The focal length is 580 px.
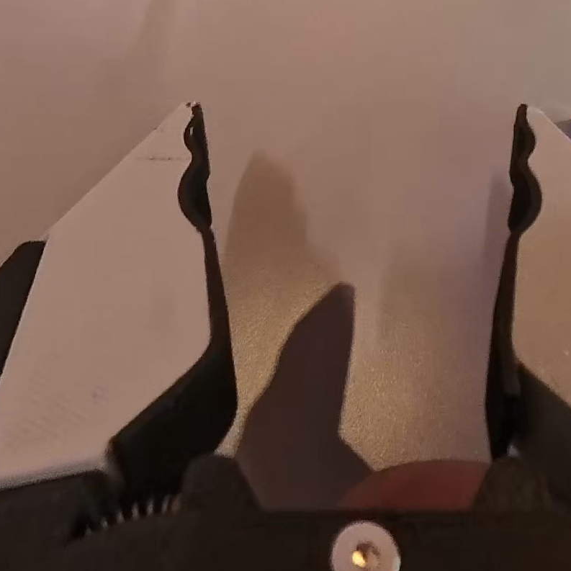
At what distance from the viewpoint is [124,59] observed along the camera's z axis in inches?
7.94

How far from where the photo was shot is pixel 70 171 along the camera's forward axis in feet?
0.597

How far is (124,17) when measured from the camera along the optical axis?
20.8cm

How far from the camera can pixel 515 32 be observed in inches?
10.87

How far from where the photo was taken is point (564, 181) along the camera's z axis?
0.316ft

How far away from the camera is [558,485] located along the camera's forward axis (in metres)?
0.072

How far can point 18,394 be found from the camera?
76 millimetres
